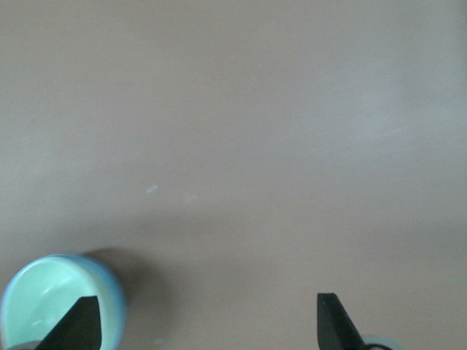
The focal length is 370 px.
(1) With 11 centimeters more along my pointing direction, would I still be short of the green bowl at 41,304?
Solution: Yes
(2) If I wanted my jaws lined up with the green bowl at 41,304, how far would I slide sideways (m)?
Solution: 0.194 meters left
